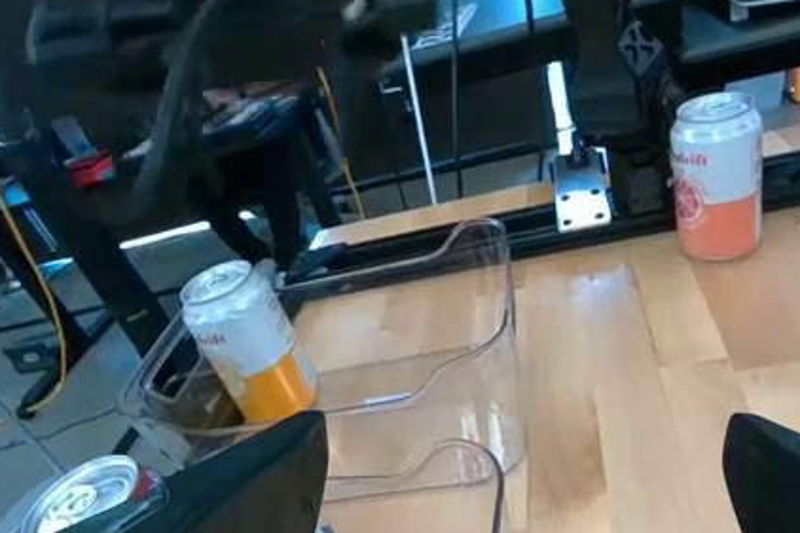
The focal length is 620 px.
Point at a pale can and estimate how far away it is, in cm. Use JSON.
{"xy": [247, 340], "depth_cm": 43.7}
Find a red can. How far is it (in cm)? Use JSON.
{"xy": [78, 496], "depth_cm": 28.6}
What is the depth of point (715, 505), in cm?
33.4
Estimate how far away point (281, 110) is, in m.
1.95
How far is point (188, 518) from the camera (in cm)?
6.8
